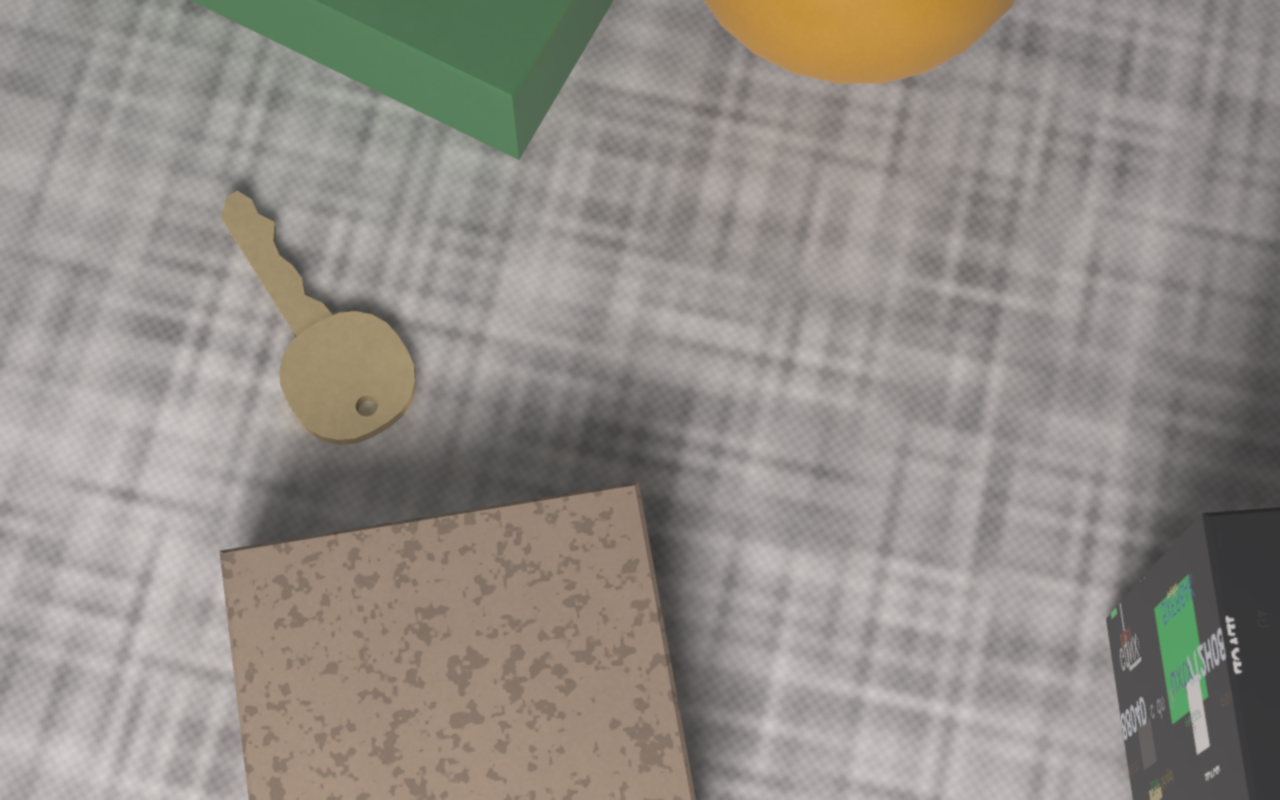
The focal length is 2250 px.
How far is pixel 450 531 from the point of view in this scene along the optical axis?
378 millimetres

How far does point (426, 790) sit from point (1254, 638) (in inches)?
5.23

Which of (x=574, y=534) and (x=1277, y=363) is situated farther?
(x=1277, y=363)

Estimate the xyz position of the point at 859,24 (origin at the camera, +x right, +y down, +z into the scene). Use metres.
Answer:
(0.038, -0.064, 0.386)

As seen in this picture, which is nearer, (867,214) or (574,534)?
(574,534)

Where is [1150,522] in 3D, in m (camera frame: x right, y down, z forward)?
(0.091, 0.022, 0.402)

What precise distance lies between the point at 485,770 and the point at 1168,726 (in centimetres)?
11.0

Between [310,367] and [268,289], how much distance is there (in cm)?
1.7

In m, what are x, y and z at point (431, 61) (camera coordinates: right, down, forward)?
(-0.037, -0.060, 0.401)

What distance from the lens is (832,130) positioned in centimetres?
42.6

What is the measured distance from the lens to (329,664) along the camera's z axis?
0.37 m

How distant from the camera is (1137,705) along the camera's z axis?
1.238 feet

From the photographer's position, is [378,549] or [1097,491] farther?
[1097,491]

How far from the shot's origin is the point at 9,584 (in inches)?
15.64

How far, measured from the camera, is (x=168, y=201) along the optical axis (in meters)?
0.42

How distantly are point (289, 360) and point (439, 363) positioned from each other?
27mm

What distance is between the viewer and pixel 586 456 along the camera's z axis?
15.96 inches

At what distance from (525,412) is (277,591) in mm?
59

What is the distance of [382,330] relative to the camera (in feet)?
1.34

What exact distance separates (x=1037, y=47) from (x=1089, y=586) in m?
0.11

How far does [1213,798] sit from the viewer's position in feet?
1.10
